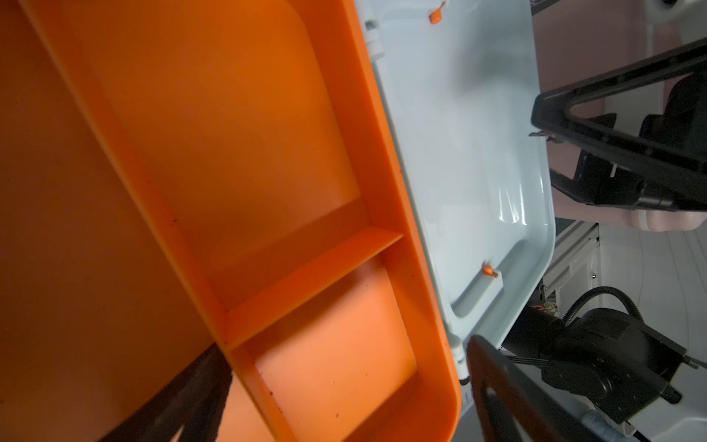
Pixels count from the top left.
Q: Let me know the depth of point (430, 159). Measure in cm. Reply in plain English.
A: Looking through the camera, point (430, 159) is about 13.8 cm away.
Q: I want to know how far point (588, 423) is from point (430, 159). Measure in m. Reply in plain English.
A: Measured point to point, point (588, 423) and point (430, 159) are 0.293 m apart.
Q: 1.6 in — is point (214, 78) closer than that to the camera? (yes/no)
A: No
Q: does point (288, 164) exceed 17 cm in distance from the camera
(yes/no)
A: No
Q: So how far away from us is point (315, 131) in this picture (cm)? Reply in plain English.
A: The distance from the camera to point (315, 131) is 11.1 cm.
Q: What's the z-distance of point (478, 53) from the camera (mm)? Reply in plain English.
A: The z-distance from the camera to point (478, 53) is 147 mm.
